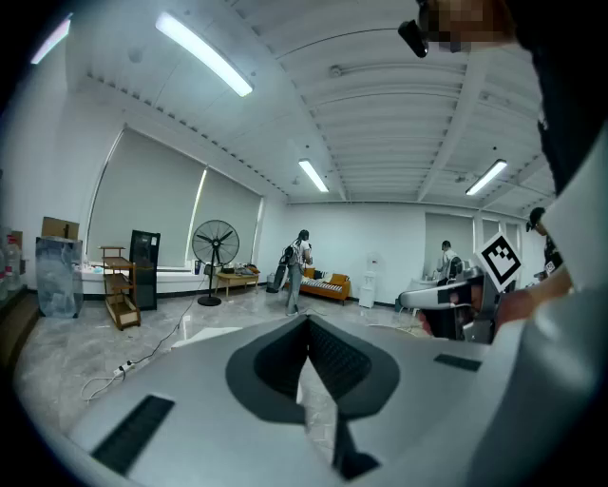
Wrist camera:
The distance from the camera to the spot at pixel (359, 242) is 3.6 meters.
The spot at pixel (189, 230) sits 2.3 meters from the camera.
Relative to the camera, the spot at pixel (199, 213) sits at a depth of 2.4 meters.
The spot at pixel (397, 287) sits 3.1 meters from the camera.
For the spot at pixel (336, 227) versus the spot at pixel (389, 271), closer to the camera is the spot at pixel (389, 271).
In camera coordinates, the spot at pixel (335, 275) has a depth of 3.6 meters.
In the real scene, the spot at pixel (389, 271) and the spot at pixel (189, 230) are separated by 4.5 meters, point to point.
